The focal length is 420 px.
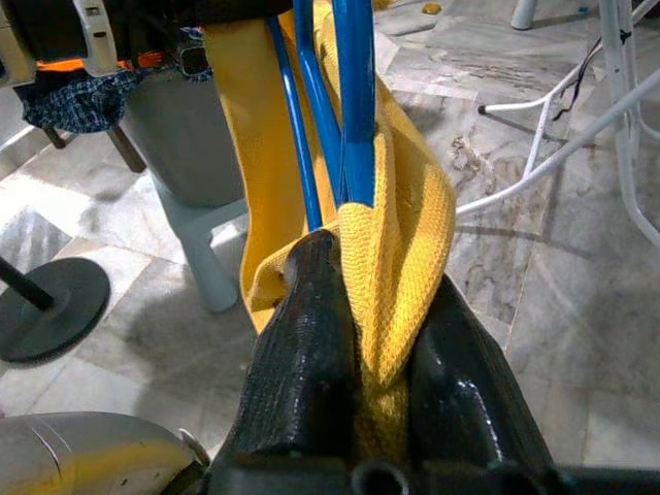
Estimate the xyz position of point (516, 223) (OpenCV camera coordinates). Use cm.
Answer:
(46.0, -4.9, 102.6)

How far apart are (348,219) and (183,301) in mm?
1005

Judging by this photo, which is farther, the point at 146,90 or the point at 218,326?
the point at 218,326

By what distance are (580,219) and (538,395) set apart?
0.469m

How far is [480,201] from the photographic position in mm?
984

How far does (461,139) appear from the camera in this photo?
1.238 metres

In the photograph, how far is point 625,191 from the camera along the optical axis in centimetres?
86.2

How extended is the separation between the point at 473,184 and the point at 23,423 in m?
1.067

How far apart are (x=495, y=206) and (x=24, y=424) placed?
3.374 ft

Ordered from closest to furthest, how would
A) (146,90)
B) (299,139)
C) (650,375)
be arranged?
1. (299,139)
2. (146,90)
3. (650,375)

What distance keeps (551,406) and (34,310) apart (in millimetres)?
1160

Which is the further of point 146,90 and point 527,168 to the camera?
point 527,168

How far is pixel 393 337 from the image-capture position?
6.0 centimetres

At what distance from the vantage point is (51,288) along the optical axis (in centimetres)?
104.8

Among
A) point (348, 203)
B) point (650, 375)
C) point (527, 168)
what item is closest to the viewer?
point (348, 203)

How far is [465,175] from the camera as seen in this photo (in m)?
1.146

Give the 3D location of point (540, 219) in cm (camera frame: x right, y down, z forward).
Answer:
(52.2, -5.9, 102.7)

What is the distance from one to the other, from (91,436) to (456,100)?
53.22 inches

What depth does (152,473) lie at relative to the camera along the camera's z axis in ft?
1.187

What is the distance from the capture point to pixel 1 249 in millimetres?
1183

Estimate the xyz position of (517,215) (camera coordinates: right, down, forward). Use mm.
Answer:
(470, -70, 1042)

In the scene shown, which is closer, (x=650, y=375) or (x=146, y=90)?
(x=146, y=90)

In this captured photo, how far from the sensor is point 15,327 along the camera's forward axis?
3.226 feet
